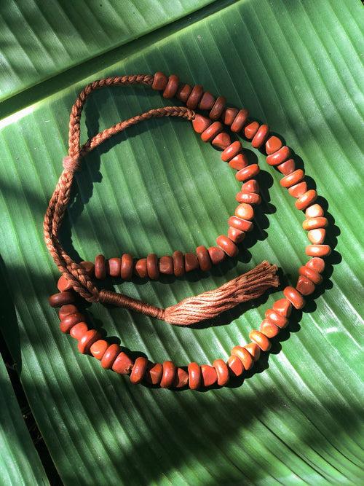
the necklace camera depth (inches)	20.3
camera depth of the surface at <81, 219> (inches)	20.6
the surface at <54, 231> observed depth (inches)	20.2
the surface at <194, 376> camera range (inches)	20.0
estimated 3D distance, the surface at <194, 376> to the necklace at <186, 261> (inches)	3.1
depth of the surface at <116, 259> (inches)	20.3
